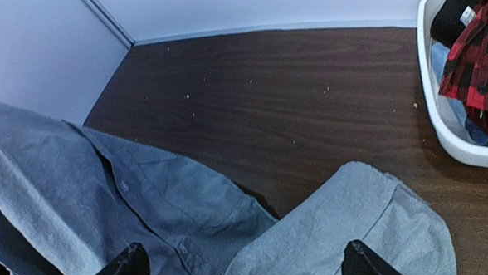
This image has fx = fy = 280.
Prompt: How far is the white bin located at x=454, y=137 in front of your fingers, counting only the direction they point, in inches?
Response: Approximately 5.1 in.

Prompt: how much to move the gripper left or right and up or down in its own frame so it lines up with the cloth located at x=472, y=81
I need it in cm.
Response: The gripper should go 23.6 cm to the right and 2.6 cm up.

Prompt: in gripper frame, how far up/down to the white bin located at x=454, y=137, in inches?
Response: You'd move 1.0 in down.

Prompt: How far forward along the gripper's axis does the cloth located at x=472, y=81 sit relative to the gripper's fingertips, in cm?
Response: Roughly 15.2 cm ahead of the tips.

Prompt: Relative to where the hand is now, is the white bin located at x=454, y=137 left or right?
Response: Looks like right.

